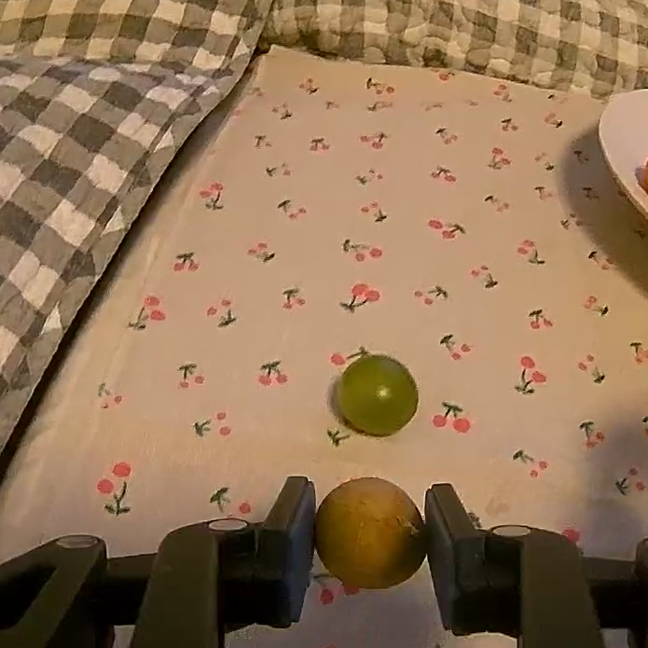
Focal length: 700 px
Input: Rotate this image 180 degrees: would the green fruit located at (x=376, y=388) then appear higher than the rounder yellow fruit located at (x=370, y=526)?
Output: no
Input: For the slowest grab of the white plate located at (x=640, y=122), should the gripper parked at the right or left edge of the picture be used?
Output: left
